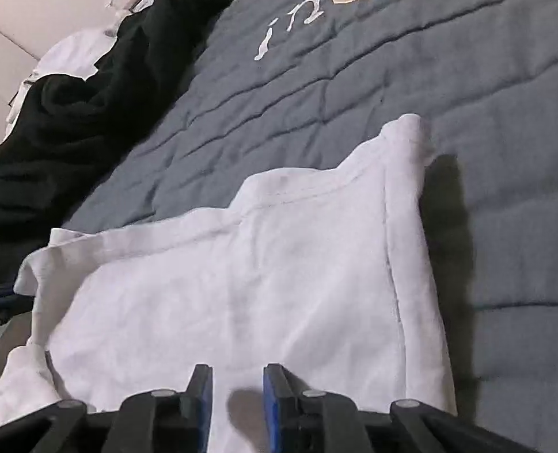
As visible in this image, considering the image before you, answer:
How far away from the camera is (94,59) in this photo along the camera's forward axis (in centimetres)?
106.1

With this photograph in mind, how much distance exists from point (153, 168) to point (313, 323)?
11.76 inches

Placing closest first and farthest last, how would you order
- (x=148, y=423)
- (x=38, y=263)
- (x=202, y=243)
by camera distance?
1. (x=148, y=423)
2. (x=202, y=243)
3. (x=38, y=263)

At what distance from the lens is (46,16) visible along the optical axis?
6.261ft

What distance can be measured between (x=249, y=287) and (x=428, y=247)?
75 millimetres

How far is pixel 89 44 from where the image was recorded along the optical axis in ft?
3.605

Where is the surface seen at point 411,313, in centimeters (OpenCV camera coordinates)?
(4.0, 2.5, 12.2)

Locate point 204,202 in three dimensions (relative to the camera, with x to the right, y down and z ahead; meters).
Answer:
(-0.052, -0.017, 0.300)

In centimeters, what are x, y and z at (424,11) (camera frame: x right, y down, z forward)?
(10.4, -15.3, 26.5)

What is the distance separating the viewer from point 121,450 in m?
0.066

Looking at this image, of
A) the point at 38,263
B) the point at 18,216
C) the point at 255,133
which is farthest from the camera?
the point at 18,216

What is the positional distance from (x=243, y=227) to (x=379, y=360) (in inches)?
3.46

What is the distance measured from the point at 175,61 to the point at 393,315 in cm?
46.0

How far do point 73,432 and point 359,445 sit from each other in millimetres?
56

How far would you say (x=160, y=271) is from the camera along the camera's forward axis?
209 mm

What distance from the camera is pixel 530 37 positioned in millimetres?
190

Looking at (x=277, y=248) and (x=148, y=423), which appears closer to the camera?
(x=148, y=423)

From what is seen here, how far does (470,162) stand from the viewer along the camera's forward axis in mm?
177

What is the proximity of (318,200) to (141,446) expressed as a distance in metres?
0.122

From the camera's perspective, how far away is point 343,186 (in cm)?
16.7

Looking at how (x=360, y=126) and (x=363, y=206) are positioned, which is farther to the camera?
(x=360, y=126)

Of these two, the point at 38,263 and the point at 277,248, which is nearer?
the point at 277,248

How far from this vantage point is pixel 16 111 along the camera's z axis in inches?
42.91
